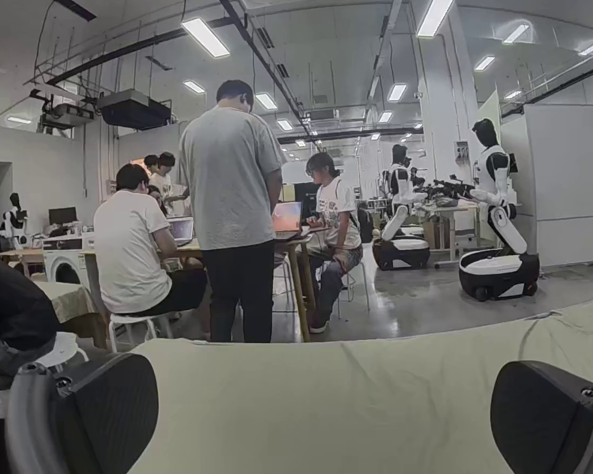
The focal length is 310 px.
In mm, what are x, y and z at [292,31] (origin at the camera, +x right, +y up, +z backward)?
(-181, 4626, -5934)

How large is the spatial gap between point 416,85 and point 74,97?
7.636 m

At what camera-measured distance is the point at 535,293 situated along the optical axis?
2103mm

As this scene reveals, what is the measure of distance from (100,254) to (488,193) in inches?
105.10

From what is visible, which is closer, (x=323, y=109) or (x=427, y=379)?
(x=427, y=379)

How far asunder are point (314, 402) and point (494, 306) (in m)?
2.064

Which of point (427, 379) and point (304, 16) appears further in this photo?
point (304, 16)

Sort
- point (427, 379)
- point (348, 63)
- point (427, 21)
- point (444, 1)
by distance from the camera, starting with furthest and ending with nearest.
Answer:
1. point (348, 63)
2. point (427, 21)
3. point (444, 1)
4. point (427, 379)

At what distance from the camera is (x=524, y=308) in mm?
1900

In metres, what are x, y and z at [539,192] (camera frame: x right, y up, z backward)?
(2.421, 0.413, -2.409)

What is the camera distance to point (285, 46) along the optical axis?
636.7 centimetres

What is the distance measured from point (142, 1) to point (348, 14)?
4118mm

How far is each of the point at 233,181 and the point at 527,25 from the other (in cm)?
790.1

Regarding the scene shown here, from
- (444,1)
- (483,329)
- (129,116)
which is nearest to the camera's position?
(483,329)

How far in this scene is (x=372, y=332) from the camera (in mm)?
2097

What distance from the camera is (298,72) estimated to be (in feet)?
23.899

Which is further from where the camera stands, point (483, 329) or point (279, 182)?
point (279, 182)

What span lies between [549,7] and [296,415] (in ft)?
26.976

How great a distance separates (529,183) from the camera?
253.5 centimetres

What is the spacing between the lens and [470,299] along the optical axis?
2343 millimetres

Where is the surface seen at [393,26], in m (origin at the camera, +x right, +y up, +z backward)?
(1.724, 3.899, -4.598)

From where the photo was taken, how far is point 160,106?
6.320 m

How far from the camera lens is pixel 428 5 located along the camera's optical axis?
2.948 meters
